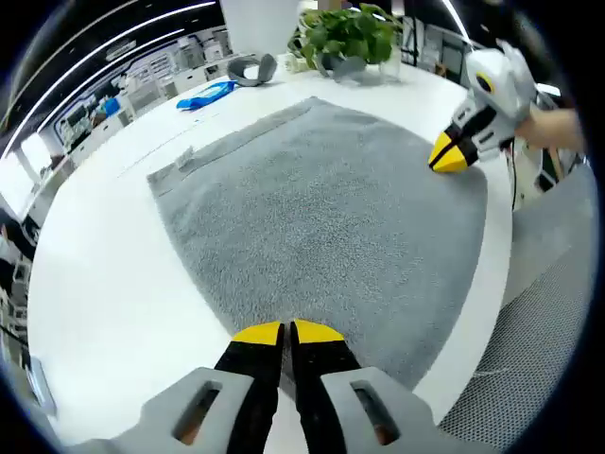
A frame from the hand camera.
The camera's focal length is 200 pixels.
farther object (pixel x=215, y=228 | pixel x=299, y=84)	pixel x=299, y=84
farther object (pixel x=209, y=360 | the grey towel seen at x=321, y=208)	grey towel seen at x=321, y=208
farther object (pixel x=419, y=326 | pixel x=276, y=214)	pixel x=276, y=214
